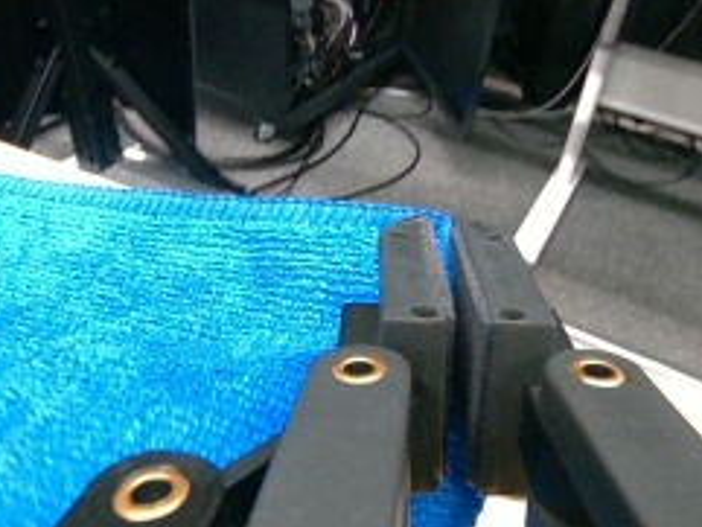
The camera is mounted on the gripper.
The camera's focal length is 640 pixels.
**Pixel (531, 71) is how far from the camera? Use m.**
Approx. 1.8 m

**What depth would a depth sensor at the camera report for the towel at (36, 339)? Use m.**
Approx. 0.2 m

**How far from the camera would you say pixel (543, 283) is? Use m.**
Approx. 1.3 m

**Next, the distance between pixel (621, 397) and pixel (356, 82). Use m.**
Approx. 1.8 m

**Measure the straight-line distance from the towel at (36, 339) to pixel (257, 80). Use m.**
Approx. 1.5 m

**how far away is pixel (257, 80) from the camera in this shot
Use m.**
Approx. 1.6 m

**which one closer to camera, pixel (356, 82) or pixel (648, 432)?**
Pixel (648, 432)

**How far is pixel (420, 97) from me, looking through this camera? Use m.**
Approx. 1.9 m

